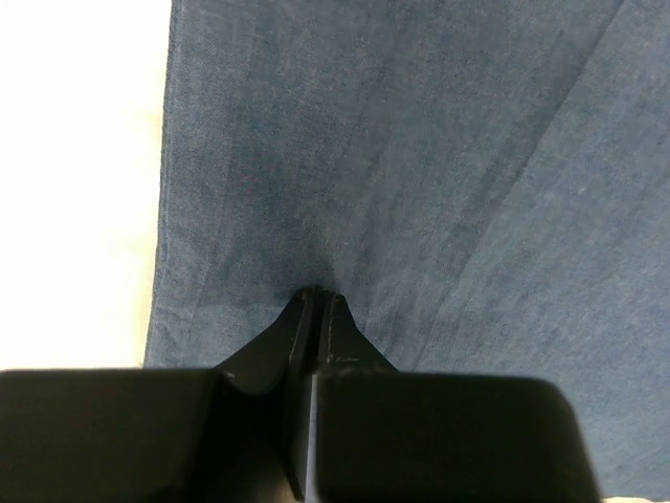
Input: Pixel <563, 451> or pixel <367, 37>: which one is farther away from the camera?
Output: Pixel <367, 37>
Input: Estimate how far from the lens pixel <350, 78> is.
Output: Roughly 4.1 in
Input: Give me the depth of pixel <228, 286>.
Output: Roughly 5.4 in
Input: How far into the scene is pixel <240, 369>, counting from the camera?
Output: Roughly 3.1 in
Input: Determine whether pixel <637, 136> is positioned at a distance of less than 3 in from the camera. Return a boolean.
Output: False
